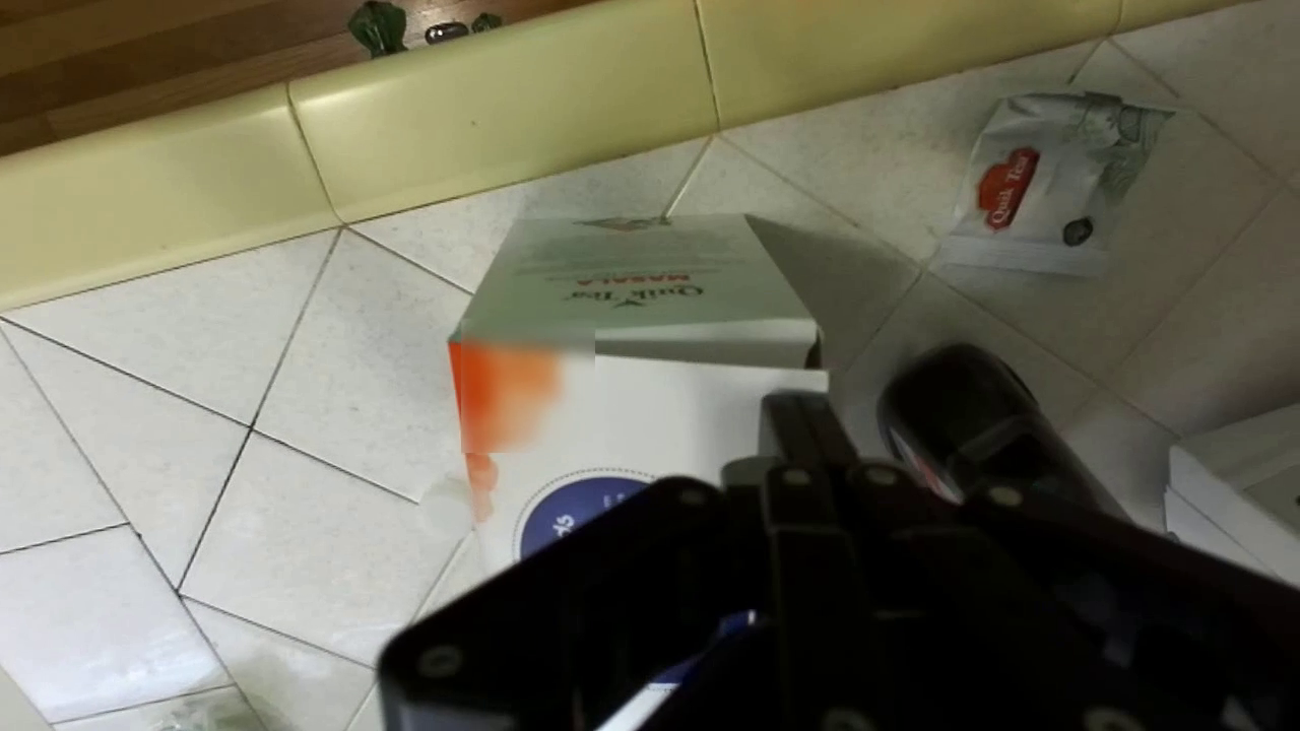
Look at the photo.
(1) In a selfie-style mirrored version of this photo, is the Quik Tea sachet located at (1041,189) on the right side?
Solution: no
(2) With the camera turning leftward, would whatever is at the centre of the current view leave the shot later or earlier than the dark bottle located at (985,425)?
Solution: later
